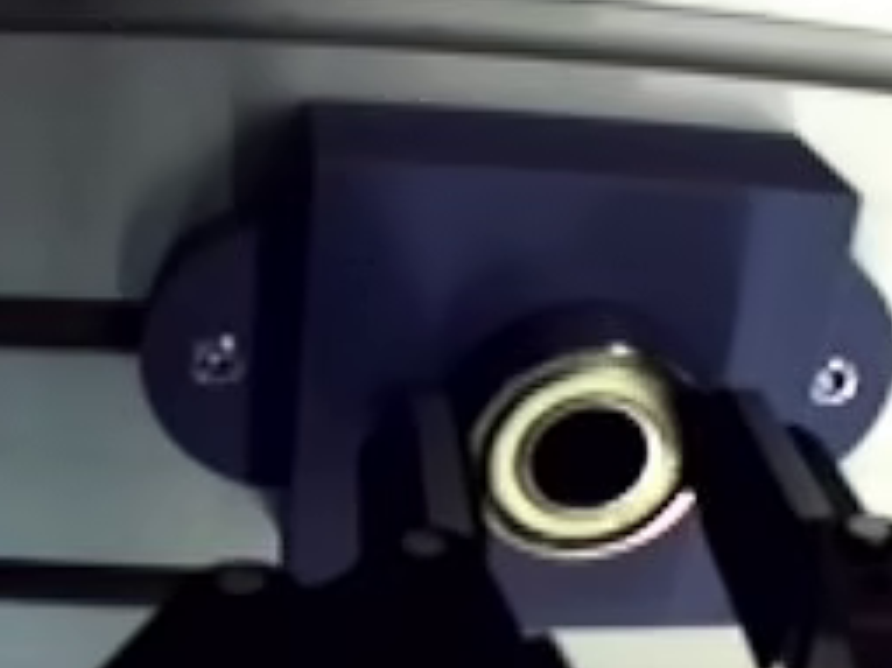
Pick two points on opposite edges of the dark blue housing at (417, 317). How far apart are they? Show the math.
Physical size ≈ 10.4 cm
Edge pixels: (146, 383), (860, 210)
Size in pixels = sqrt((860 - 146)^2 + (383 - 210)^2) = 735 px
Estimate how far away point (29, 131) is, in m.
0.19
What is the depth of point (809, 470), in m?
0.15
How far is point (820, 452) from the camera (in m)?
0.17
